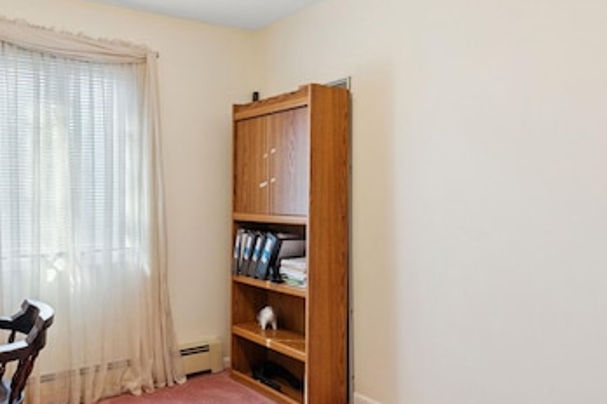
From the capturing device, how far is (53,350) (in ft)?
9.38

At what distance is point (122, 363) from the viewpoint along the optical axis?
10.2 ft

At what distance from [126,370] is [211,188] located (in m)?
1.29

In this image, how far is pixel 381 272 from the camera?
2968 mm

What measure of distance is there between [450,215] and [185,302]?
1.80 m

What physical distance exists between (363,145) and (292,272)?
83 cm

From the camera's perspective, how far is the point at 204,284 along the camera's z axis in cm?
358

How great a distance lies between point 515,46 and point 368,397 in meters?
1.94

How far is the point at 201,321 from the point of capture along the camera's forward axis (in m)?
3.57

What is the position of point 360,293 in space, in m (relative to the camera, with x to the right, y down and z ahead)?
(0.29, 0.51, 3.08)

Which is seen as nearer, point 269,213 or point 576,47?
point 576,47

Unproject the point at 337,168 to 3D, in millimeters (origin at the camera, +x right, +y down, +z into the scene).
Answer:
(175, -198, 3047)

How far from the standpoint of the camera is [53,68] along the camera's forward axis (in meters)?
2.80

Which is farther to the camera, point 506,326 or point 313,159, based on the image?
point 313,159

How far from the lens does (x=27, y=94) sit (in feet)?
8.88

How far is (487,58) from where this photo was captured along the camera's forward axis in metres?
2.49

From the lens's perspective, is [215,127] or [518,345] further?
[215,127]

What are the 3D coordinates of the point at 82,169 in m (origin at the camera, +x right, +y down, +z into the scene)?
(-1.31, -0.19, 2.93)

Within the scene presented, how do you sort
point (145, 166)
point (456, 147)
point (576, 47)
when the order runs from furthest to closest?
point (145, 166), point (456, 147), point (576, 47)

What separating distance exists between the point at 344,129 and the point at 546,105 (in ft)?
3.48

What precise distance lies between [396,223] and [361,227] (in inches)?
9.5

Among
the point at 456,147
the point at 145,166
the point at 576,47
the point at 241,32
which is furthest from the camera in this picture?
the point at 241,32

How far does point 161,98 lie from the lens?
10.8 feet
